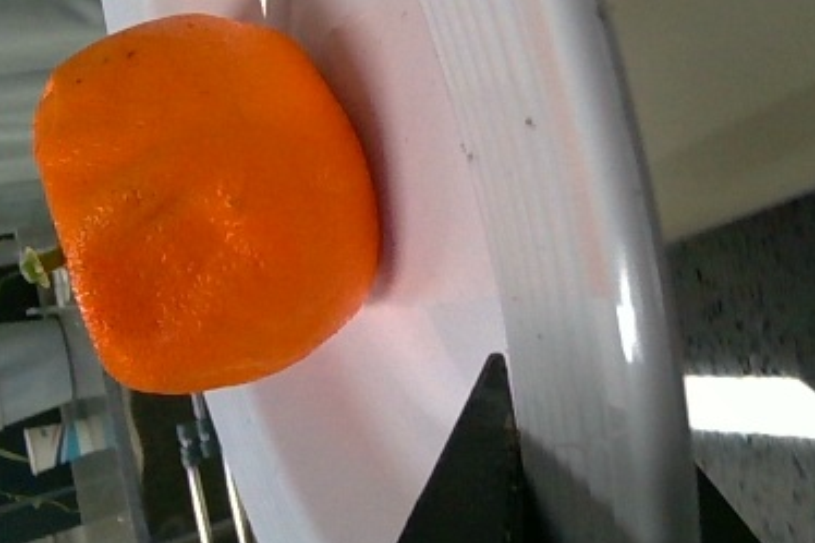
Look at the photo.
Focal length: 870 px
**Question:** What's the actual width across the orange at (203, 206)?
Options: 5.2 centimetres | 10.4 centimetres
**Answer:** 5.2 centimetres

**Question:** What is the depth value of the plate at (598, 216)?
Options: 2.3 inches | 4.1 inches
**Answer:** 2.3 inches

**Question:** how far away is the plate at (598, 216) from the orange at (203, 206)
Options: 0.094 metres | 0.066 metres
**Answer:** 0.094 metres

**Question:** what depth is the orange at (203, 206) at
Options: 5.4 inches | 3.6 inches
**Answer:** 5.4 inches

